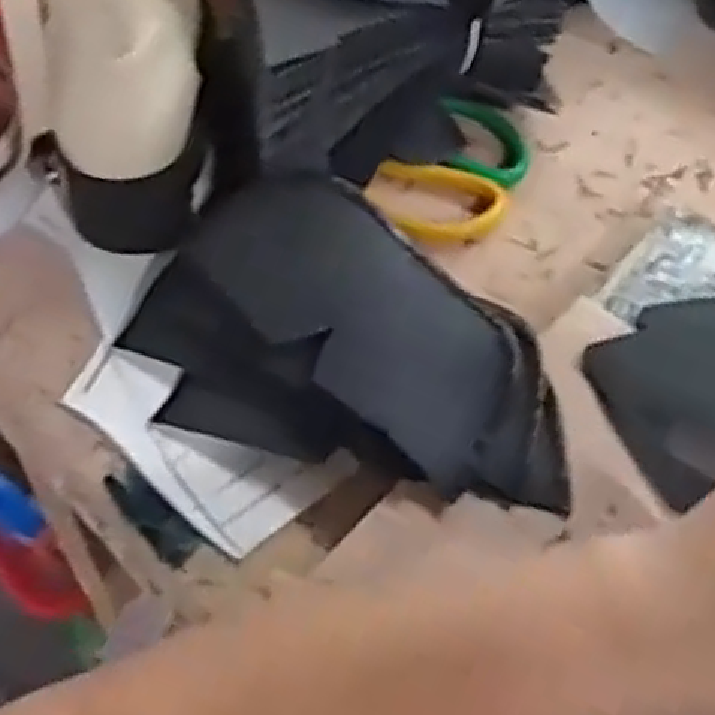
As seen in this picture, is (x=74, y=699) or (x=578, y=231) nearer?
(x=74, y=699)

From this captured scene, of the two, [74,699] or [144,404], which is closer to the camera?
[74,699]

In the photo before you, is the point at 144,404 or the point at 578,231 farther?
the point at 578,231

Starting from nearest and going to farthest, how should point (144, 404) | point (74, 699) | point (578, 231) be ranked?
point (74, 699) → point (144, 404) → point (578, 231)

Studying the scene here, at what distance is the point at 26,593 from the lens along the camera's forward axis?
1077 millimetres

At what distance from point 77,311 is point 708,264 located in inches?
12.77

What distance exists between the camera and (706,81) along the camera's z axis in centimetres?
63.8

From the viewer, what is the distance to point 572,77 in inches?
25.03

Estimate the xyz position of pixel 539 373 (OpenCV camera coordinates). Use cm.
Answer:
(8.3, 0.7, 49.5)

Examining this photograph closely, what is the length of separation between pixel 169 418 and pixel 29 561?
613 millimetres

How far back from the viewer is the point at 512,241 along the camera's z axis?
0.577 m

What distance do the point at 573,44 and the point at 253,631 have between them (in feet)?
1.431

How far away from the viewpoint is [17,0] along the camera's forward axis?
1.538ft

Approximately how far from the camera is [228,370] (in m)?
0.509

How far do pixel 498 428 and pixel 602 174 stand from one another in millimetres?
194

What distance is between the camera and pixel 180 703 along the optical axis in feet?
1.130

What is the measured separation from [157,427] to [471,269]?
178mm

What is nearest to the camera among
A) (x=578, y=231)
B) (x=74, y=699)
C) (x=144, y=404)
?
(x=74, y=699)

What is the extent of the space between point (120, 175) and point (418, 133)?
158mm

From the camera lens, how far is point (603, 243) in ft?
1.904

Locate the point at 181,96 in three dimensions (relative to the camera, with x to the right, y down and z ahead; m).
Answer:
(-0.085, -0.128, 0.531)

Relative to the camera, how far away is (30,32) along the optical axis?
0.481 metres

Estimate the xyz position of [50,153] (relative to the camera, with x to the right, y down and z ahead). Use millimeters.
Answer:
(-151, -102, 544)
